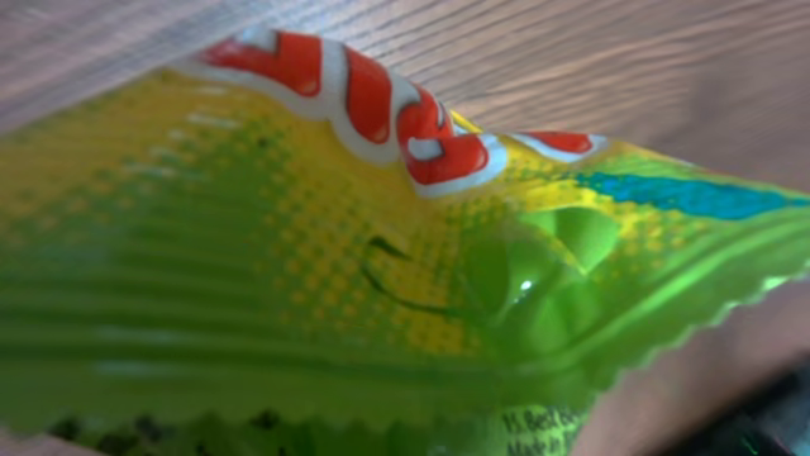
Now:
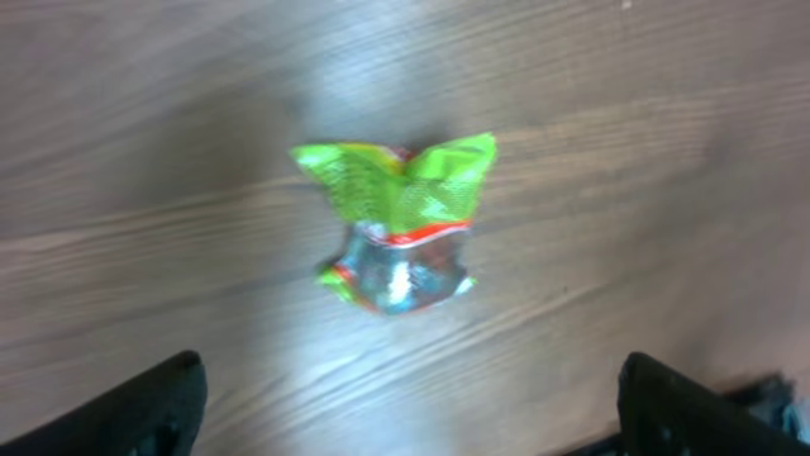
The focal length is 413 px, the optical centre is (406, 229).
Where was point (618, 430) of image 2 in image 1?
on the gripper
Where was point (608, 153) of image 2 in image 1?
[576, 122]
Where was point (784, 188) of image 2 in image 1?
[787, 137]
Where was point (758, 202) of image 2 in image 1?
[762, 157]
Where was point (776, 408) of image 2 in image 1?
out of view
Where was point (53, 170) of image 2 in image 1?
out of view
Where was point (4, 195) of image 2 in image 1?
out of view
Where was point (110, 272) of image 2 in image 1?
out of view
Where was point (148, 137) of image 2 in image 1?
out of view
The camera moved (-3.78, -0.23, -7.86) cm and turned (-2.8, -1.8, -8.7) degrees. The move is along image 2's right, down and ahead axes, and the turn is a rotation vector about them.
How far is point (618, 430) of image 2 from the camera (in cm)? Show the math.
Same point in image 1: it moves with the camera, so can't triangulate
Depth ≈ 8.6 cm
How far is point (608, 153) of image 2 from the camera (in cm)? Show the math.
Same point in image 1: (576, 122)
Lens distortion: small
Corrected for the turn = (576, 122) rotated by (2.8, 1.8, 8.7) degrees = (610, 127)
Shift in y = 127 − 153 = -26 px
Pixels from centre = 127 − 229 = -102 px
Depth = (focal length × move down − pixels from centre × move ahead) ÷ shift = (413 × (-0.23) − (-102) × (-7.86)) ÷ (-26) = (-94.99 − 801.72) ÷ (-26) = -896.71 ÷ (-26) = 34.5 cm
